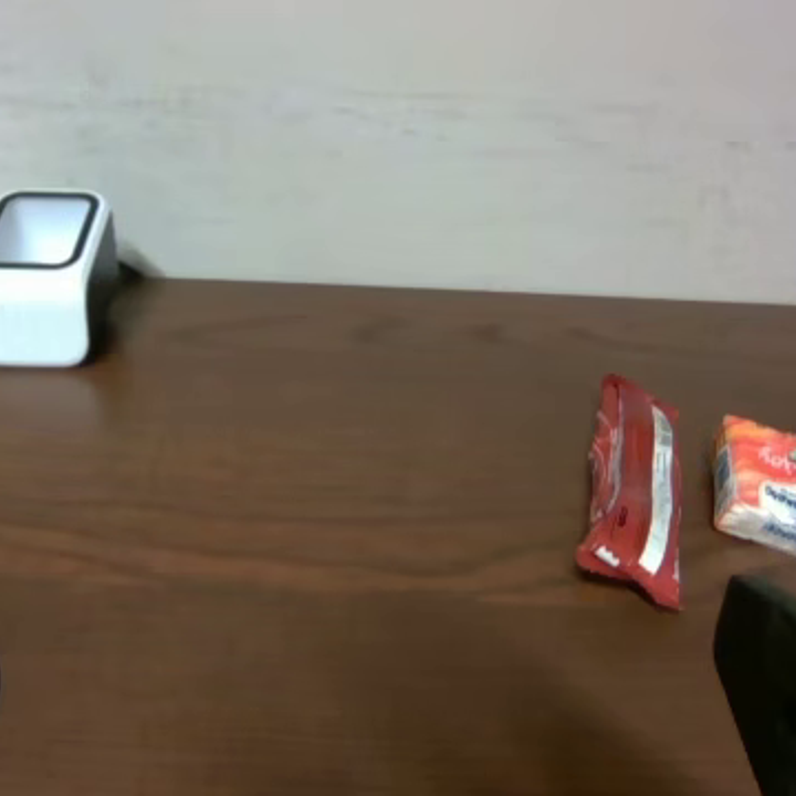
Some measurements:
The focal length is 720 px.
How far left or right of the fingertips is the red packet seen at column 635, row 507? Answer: Right by 0.141 meters.
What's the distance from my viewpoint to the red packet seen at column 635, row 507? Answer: 0.341 meters.
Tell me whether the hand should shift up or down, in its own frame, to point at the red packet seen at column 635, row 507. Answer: Down.
